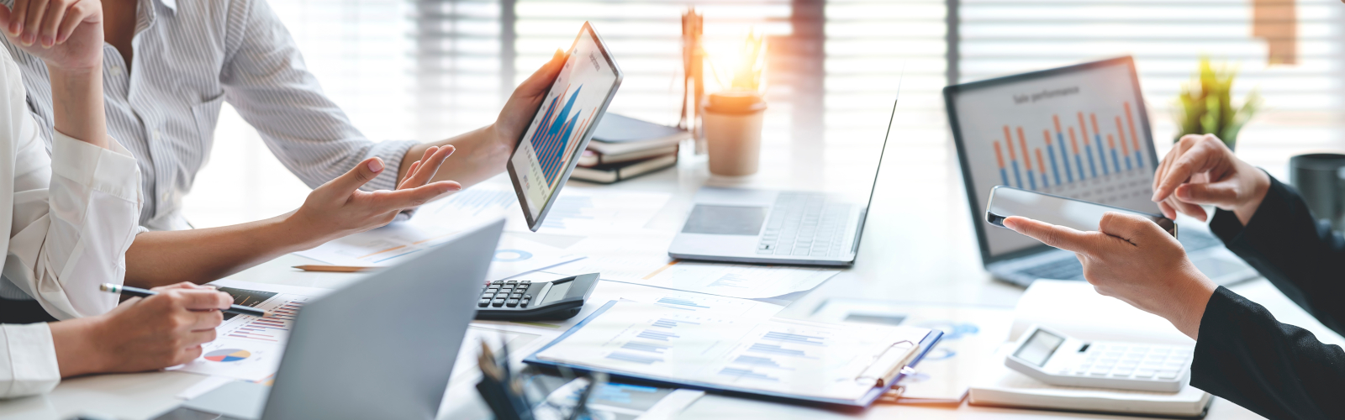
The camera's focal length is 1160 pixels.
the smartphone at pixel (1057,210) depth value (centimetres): 95
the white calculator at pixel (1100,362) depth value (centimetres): 88
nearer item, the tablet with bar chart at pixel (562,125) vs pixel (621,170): tablet with bar chart at pixel (562,125)
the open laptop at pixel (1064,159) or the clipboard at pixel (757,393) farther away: open laptop
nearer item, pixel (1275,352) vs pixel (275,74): pixel (1275,352)
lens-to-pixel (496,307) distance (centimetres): 94
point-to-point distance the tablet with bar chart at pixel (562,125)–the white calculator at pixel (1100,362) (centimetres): 51
